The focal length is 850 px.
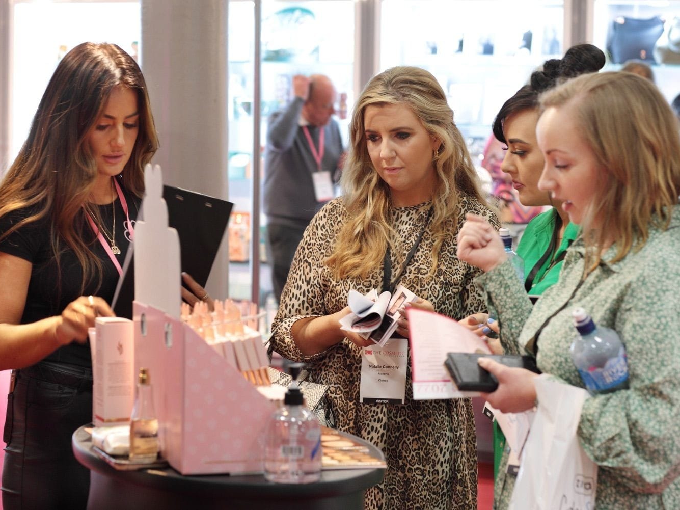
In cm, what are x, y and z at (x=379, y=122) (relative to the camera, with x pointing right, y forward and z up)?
(12, 257, 40)

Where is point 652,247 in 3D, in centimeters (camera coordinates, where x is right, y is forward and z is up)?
(58, 158, 1)

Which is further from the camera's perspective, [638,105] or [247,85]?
[247,85]

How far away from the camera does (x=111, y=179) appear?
243 cm

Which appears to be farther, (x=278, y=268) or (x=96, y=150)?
(x=278, y=268)

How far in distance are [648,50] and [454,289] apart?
413 cm

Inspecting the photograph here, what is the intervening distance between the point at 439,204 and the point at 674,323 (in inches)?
46.0

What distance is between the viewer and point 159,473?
157 cm

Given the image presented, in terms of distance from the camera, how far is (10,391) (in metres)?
2.23

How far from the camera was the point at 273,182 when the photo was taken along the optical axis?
6.25 m

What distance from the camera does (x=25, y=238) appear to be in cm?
214

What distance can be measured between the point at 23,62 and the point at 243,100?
1.86 metres

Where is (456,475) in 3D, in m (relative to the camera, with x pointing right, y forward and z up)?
(0.35, 2.53, -0.66)

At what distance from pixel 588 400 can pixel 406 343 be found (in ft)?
3.05

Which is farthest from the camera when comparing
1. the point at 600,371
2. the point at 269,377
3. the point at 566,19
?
the point at 566,19

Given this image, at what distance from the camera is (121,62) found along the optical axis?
2317 millimetres

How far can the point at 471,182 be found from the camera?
8.92 ft

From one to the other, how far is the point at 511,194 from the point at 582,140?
14.0 feet

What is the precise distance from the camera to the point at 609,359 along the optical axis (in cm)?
153

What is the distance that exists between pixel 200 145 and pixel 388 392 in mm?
1479

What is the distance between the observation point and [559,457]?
5.28ft

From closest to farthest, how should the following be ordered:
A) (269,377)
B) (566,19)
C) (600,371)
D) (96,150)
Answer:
1. (600,371)
2. (269,377)
3. (96,150)
4. (566,19)

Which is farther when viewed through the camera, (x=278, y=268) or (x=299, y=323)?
(x=278, y=268)
